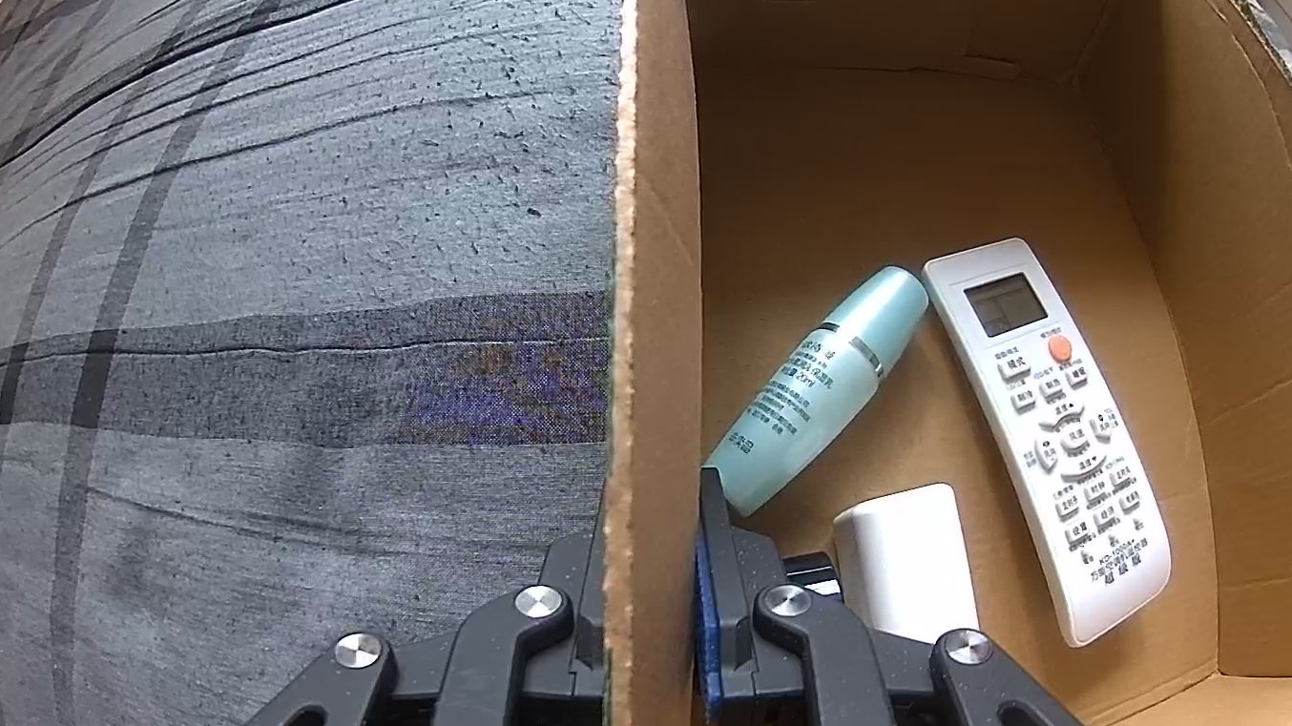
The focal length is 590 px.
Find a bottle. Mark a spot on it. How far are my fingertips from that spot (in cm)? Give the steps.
Where the fingertips would meet: at (654, 488), depth ~ 13.1 cm
Bottle: at (847, 354), depth ~ 15.6 cm
Ahead = object depth - fingertip depth = 15.6 - 13.1 = 2.5 cm
Right of the fingertips ~ 5.3 cm
Down from the fingertips ~ -3.0 cm
Straight-line distance = sqrt(ahead**2 + right**2 + down**2) = sqrt(2.5**2 + 5.3**2 + (-3.0)**2) = 6.6 cm
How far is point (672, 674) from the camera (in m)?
0.072
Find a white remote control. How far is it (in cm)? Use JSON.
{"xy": [1075, 466], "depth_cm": 14.0}
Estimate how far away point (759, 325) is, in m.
0.190
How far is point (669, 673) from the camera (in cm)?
7.1
